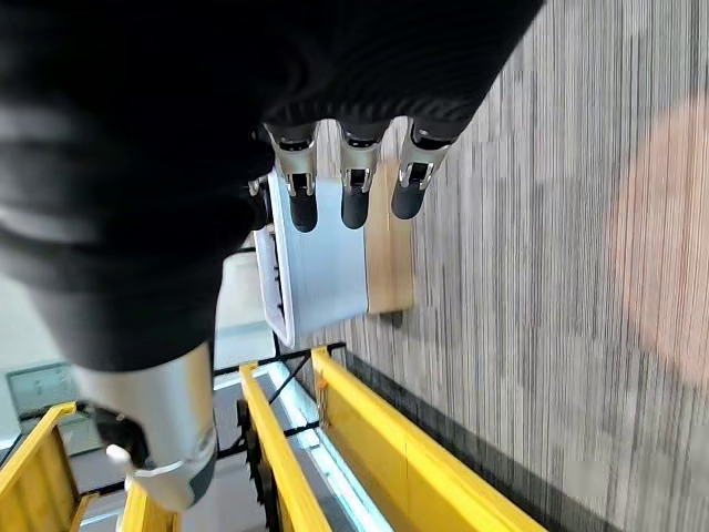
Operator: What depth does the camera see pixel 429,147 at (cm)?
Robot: 12.1
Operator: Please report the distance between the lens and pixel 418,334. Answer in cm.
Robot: 106.8
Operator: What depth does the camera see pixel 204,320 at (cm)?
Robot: 6.4
